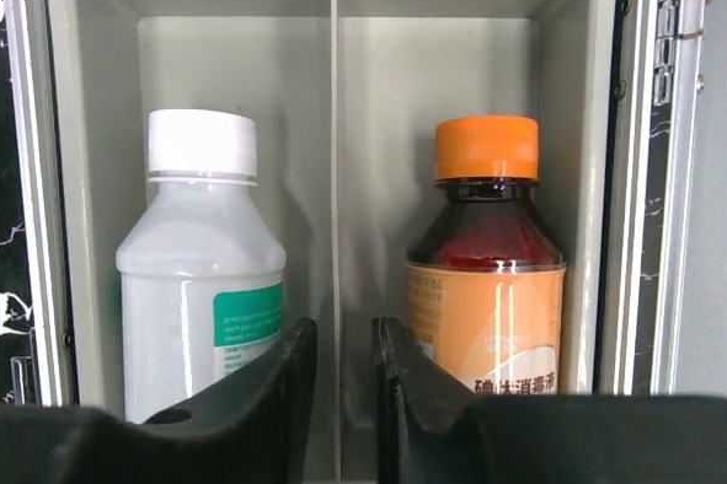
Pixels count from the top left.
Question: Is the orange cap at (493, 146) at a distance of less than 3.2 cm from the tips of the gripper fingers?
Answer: No.

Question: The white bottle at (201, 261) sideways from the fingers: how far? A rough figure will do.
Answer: 0.03 m to the left.

